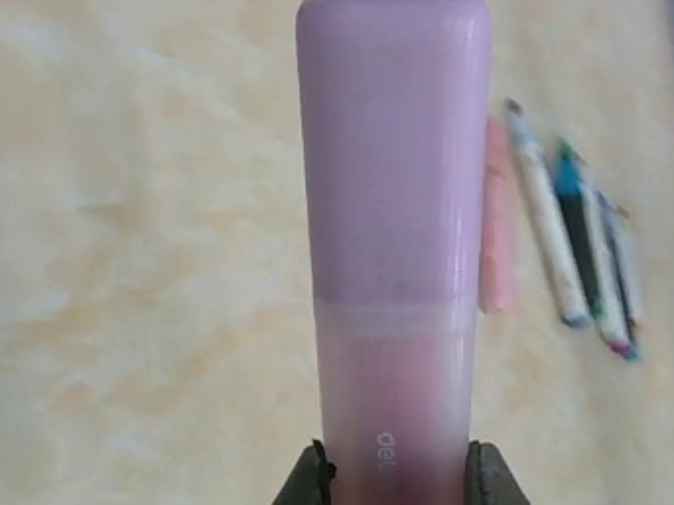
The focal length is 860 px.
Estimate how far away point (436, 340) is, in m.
0.120
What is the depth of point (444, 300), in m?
0.118
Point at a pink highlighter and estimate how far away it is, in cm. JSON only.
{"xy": [395, 32], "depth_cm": 9.8}
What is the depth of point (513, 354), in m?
0.472
